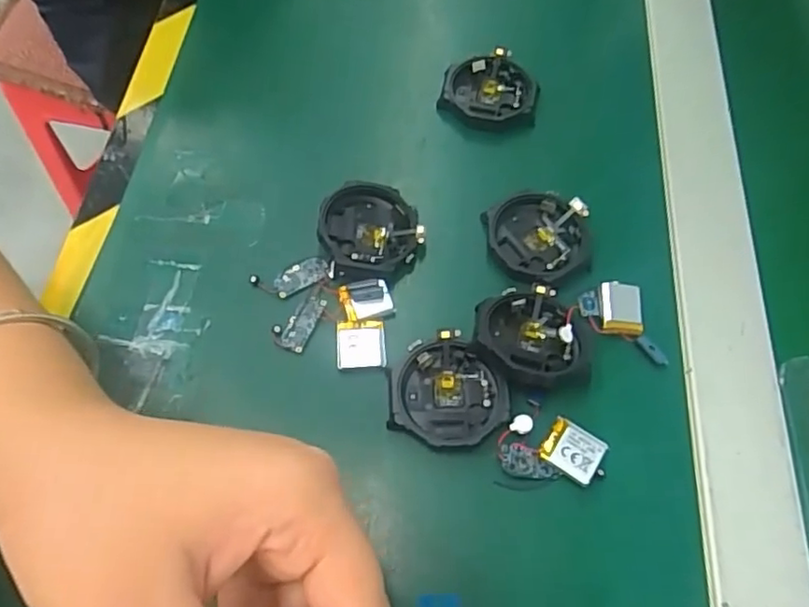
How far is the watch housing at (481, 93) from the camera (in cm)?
34.8
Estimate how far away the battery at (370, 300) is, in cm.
28.6
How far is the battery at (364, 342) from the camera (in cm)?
27.9
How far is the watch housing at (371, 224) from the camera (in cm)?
30.4
